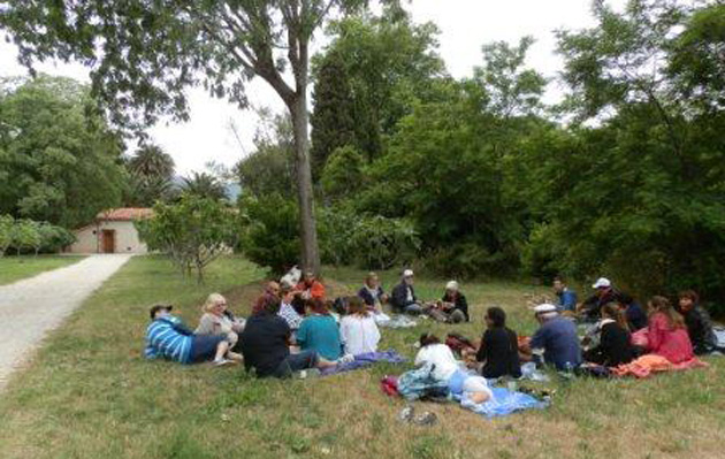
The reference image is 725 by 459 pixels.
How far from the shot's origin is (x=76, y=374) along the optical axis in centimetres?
976

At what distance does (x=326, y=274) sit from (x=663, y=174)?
1564 centimetres

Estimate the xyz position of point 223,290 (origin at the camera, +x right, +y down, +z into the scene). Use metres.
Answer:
(-3.71, 1.63, 20.11)

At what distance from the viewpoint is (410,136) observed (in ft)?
96.0

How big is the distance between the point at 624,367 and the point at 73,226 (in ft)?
189

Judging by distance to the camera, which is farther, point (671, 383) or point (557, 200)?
point (557, 200)

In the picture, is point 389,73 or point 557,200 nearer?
point 557,200

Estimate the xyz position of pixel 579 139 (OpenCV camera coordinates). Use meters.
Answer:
(4.77, -1.97, 16.53)

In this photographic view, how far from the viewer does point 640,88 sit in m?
15.7

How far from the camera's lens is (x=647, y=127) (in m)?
15.8

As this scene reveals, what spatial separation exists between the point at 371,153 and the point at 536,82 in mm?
13255

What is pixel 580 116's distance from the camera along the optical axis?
53.9 feet

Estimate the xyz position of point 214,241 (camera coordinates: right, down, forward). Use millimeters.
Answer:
(-4676, 364, 23797)

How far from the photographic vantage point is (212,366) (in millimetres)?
10008

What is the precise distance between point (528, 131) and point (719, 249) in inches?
580

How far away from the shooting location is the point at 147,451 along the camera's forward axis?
20.7ft

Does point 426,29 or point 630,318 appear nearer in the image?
point 630,318

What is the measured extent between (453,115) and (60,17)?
18.4 m

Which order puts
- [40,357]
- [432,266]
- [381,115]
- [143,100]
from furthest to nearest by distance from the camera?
1. [381,115]
2. [432,266]
3. [143,100]
4. [40,357]

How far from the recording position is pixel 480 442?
21.1 ft

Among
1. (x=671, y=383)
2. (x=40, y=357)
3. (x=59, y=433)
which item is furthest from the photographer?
(x=40, y=357)

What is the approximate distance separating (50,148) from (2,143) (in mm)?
3446

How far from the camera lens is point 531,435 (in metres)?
6.65
